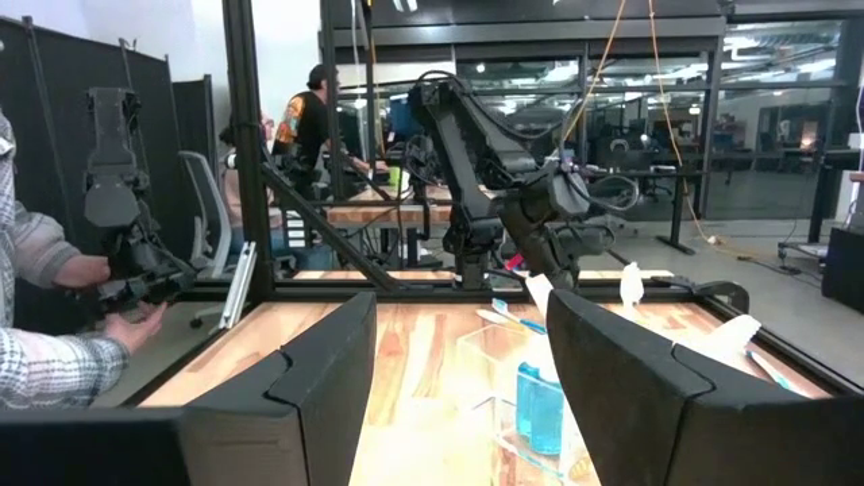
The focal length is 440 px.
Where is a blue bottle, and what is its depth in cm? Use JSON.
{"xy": [529, 371], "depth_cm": 38.6}
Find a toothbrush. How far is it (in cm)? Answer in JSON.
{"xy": [500, 304], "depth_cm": 70.6}
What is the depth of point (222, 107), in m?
3.47
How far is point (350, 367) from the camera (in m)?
0.08
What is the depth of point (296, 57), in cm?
342.3
